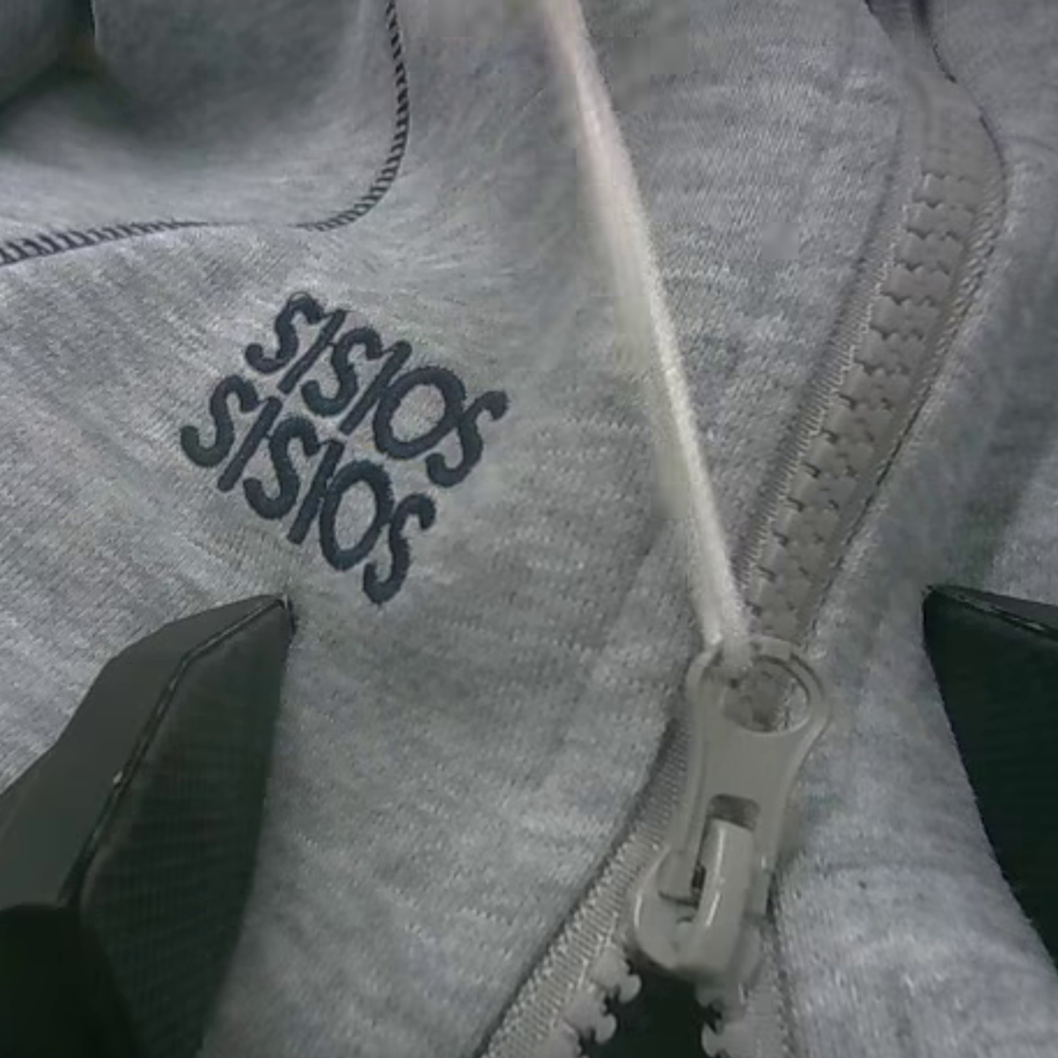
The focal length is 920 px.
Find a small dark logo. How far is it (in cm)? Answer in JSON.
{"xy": [417, 410], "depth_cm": 10.3}
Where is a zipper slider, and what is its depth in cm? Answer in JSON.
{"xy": [695, 901], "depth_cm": 7.4}
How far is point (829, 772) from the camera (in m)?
0.080
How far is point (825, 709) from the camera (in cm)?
8.0
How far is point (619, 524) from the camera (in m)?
0.087
